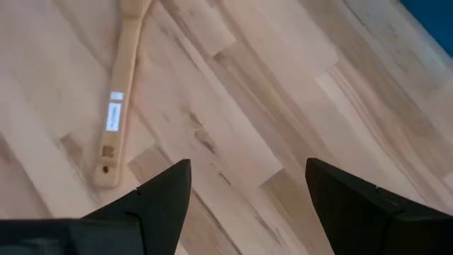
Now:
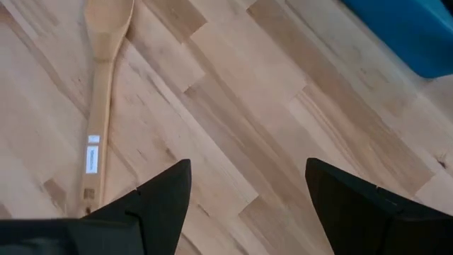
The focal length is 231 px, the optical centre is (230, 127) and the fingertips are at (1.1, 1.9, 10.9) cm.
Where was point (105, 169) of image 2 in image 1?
[126, 127]
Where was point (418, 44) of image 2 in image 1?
out of view
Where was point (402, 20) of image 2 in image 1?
out of view
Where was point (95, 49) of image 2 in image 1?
[124, 4]
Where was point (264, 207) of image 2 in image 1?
[287, 181]
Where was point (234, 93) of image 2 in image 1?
[263, 62]
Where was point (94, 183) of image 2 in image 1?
[114, 141]
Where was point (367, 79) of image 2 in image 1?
[400, 59]
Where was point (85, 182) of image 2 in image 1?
[105, 139]
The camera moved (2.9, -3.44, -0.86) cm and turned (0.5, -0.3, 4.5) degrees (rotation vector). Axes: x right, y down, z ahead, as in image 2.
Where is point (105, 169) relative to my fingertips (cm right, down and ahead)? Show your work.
In image 1: (126, 127)
Lens distortion: small
With the camera's turn undone = (126, 127) rotated by (-0.5, 0.3, -4.5) degrees = (128, 137)
Parallax in y = 137 − 169 = -32 px
Pixels from centre = 137 − 127 = 10 px
Depth = (focal length × move down − pixels from centre × move ahead) / parallax = (231 × (-3.44) − 10 × (-0.86)) / (-32) = (-794.64 − (-8.6)) / (-32) = -786.04 / (-32) = 24.6 cm
Right of the camera ≈ -13.5 cm
Down from the camera ≈ 4.5 cm
Offset = (right, down, depth) − fingertips = (-13.5, 4.5, 24.6) − (1.1, 1.9, 10.9) = (-14.6, 2.6, 13.7) cm
Between the fingers? no
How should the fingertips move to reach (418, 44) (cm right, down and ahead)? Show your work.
In image 1: out of view, so can't triangulate
Estimated depth ≈ 24.0 cm
Right of the camera ≈ 19.9 cm
Down from the camera ≈ -8.7 cm
Offset = (right, down, depth) − fingertips = (19.9, -8.7, 24.0) − (1.1, 1.9, 10.9) = (18.8, -10.6, 13.1) cm
Between the fingers? no
